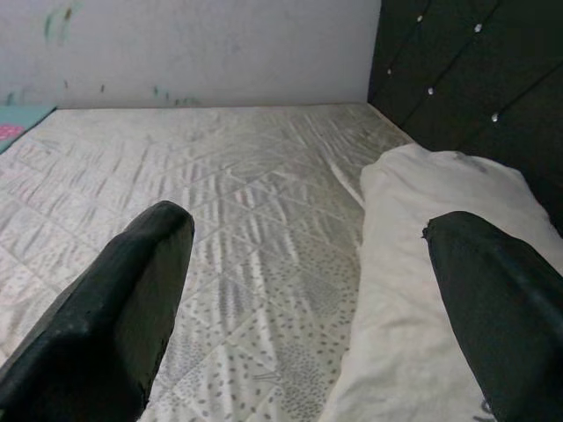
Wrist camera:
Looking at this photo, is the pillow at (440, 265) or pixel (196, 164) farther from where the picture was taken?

pixel (196, 164)

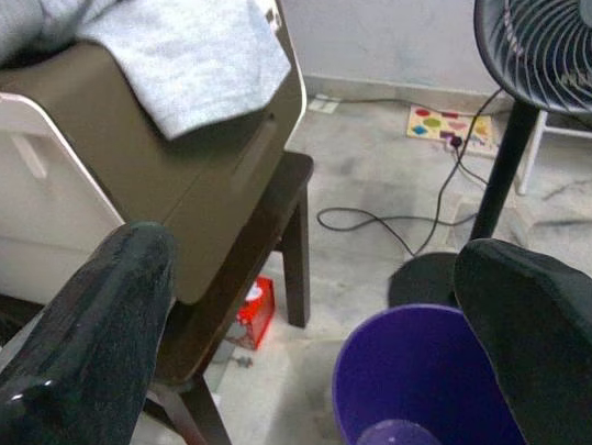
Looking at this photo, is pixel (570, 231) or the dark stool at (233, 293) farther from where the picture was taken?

pixel (570, 231)

